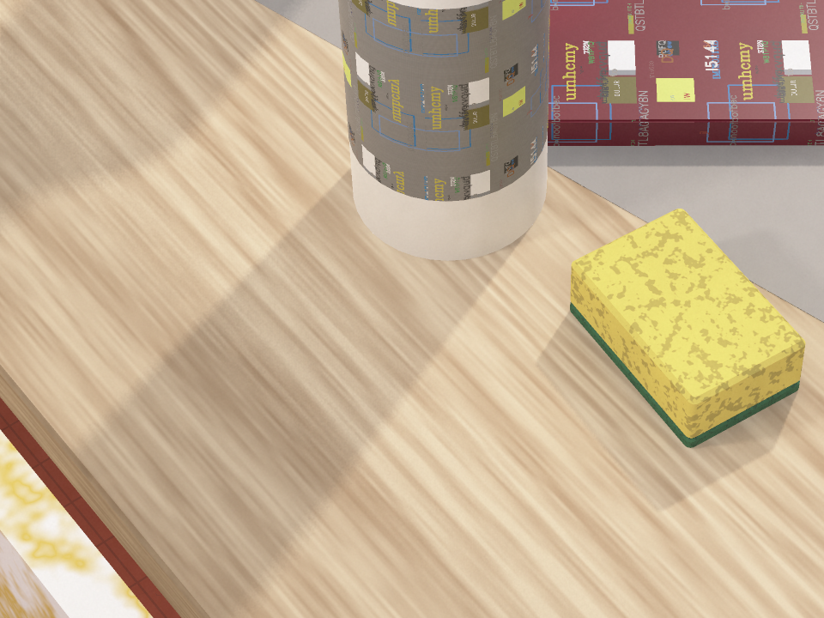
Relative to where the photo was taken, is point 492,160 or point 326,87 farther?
point 326,87

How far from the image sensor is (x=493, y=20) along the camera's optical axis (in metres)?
0.998

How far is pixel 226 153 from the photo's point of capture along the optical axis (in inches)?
45.39

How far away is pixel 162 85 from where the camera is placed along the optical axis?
1.181 metres

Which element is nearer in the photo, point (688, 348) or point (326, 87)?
point (688, 348)

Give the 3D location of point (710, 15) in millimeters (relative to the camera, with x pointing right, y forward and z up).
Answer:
(140, 1175, 138)

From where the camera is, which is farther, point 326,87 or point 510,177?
point 326,87

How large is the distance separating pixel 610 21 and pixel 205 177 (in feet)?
0.670

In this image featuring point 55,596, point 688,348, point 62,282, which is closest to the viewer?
point 55,596

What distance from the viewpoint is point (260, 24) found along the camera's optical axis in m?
1.204

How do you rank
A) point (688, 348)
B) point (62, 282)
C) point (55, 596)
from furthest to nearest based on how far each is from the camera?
point (62, 282) > point (688, 348) > point (55, 596)

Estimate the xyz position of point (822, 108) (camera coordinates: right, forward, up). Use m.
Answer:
(0.186, 1.136, 0.091)

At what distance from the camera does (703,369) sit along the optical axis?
102.5cm

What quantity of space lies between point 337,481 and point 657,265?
16.3 cm

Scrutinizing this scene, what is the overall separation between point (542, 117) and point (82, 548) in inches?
14.74

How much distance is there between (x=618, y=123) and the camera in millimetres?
1136

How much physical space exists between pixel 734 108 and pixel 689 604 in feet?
0.838

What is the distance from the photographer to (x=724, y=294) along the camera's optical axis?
1049mm

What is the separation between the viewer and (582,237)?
3.657 feet

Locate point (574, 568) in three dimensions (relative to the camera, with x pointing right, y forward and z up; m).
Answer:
(0.065, 1.006, -0.104)

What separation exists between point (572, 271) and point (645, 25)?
163 millimetres

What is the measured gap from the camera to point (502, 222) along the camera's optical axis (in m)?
1.098

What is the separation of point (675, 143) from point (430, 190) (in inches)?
5.37
